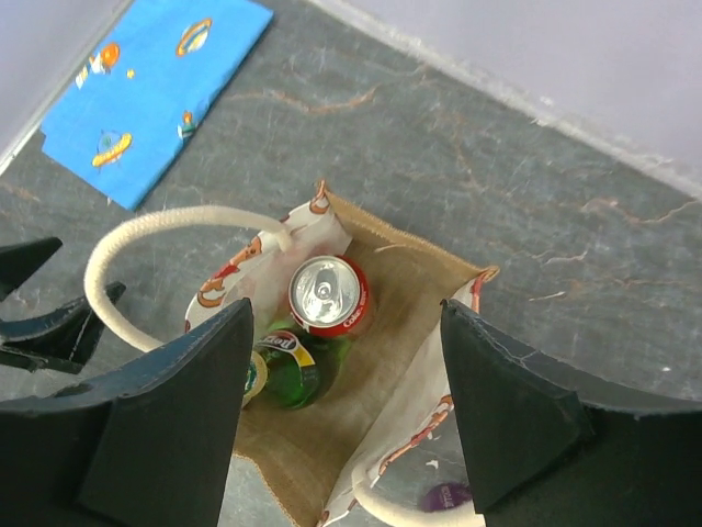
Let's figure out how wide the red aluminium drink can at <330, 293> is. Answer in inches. approx. 2.3in
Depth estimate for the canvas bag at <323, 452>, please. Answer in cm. approx. 40.2cm
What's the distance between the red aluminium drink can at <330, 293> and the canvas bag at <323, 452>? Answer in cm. approx. 17.8cm
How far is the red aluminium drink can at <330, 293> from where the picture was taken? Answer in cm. approx. 31.8cm
